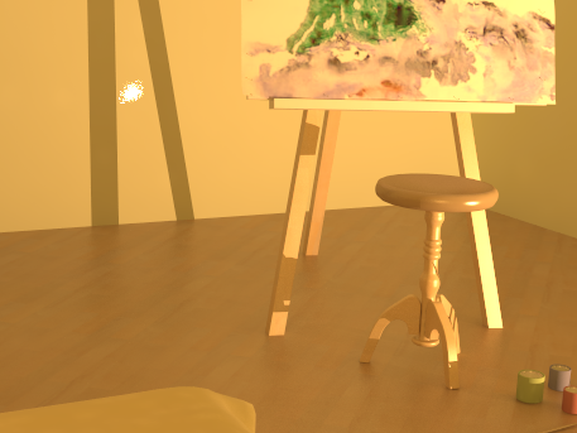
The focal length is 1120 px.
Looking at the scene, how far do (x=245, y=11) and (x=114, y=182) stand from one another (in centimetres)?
166

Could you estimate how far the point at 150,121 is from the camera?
4.90 metres

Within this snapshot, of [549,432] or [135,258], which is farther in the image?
[135,258]

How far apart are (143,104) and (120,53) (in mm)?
243

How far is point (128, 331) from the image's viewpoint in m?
3.50

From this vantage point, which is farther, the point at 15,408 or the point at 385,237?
the point at 385,237

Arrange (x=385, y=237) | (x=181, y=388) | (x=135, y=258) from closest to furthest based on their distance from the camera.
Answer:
1. (x=181, y=388)
2. (x=135, y=258)
3. (x=385, y=237)

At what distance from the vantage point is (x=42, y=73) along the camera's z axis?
15.2 feet

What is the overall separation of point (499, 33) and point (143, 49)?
178cm

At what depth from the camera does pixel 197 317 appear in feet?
12.0

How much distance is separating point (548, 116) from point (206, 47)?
162 centimetres

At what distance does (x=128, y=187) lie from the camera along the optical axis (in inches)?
193

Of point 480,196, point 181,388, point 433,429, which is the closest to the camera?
point 181,388

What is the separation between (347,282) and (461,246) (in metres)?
0.83

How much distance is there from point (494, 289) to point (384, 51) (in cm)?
87

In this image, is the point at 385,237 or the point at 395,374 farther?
the point at 385,237

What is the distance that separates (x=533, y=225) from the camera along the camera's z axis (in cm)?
531

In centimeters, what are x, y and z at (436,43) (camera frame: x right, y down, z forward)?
(47, -55, 357)

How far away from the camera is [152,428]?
1723 millimetres

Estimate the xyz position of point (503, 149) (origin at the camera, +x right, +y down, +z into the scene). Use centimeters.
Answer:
(106, -33, 549)

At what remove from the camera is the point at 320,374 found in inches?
126

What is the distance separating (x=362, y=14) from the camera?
11.5ft

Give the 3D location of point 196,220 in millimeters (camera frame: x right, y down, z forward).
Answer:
(-417, 17, 5081)
